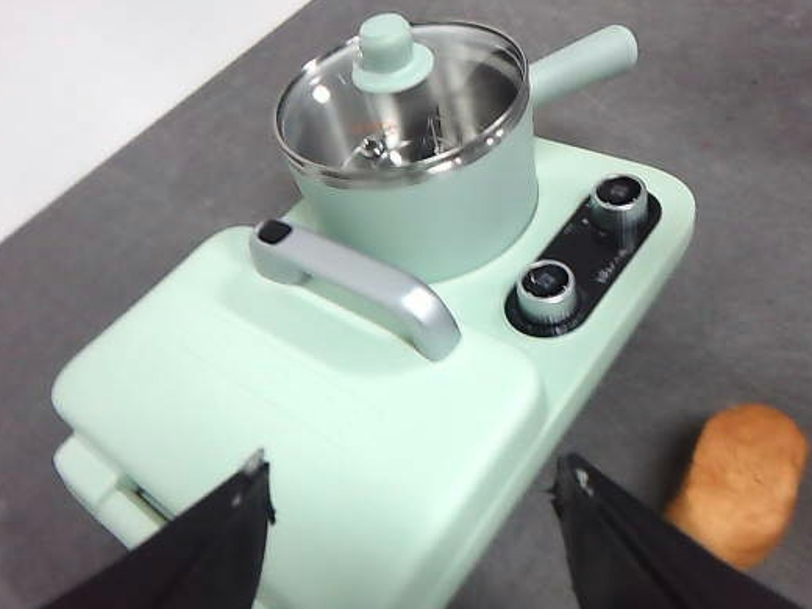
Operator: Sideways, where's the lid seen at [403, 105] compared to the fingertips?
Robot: Left: 7 millimetres.
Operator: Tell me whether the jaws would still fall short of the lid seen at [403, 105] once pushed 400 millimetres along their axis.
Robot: No.
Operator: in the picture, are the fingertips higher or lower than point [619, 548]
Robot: Higher.
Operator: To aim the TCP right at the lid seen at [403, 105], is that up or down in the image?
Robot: Up.
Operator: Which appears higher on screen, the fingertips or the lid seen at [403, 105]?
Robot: The lid seen at [403, 105].
